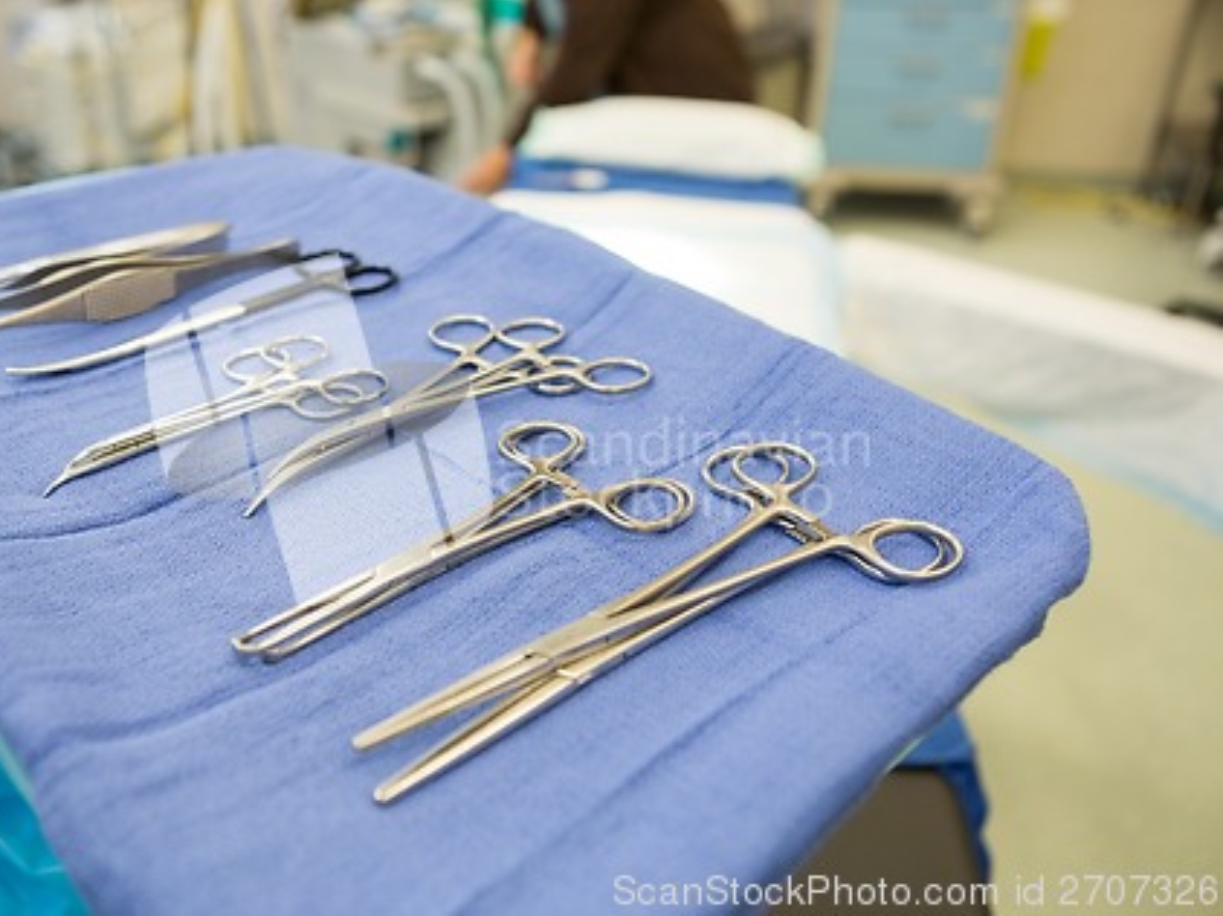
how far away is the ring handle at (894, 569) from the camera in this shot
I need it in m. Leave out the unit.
0.461
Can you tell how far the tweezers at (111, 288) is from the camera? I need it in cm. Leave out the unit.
60.7
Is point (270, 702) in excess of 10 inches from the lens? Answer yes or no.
Yes.
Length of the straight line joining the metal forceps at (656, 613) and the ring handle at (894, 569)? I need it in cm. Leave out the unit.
7.0
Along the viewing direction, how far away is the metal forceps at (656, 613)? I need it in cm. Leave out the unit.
44.8
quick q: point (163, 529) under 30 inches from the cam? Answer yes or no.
Yes.
